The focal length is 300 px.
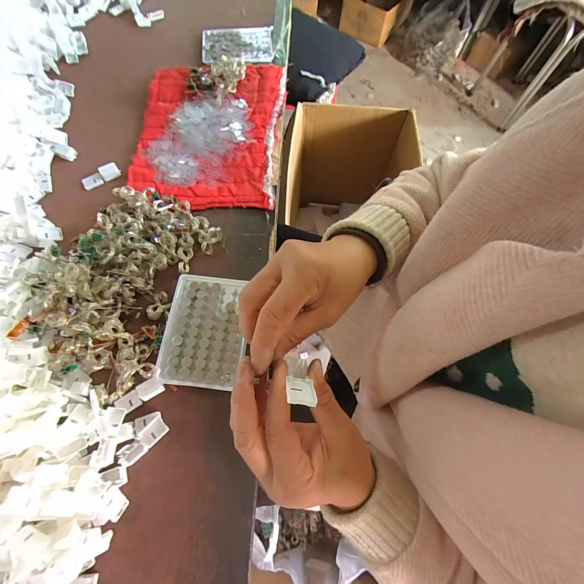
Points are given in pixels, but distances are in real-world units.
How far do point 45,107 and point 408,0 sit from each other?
2079 mm

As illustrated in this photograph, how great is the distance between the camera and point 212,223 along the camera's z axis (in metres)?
0.427

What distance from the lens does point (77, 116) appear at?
19.58 inches

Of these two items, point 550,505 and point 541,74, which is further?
point 541,74

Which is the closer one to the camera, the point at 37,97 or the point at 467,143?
the point at 37,97

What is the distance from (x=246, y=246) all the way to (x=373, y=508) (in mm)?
319

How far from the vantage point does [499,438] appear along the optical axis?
18.0 cm

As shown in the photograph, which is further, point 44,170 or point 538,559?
point 44,170

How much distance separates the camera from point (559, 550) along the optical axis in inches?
6.17

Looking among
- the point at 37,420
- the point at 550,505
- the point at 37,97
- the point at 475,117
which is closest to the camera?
the point at 550,505

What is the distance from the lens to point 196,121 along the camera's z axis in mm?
474

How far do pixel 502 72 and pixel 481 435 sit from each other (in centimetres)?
205.0

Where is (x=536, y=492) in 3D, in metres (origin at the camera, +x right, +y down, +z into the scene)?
(0.136, 0.111, 0.163)

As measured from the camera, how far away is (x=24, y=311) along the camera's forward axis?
352 millimetres

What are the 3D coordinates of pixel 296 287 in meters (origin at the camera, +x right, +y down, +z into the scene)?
(0.003, -0.003, 0.200)

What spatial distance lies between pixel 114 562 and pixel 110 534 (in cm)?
2.8

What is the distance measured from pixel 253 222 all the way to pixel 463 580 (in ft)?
1.380

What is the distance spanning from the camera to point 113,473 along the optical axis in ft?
1.002

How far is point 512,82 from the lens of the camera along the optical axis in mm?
1587

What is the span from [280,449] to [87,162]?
50.6cm

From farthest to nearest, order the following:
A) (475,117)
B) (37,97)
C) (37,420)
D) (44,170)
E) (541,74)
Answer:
(475,117), (541,74), (37,97), (44,170), (37,420)

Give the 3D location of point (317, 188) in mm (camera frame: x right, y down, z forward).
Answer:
(96, -390, 1115)

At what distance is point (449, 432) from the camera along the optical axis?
0.696 feet
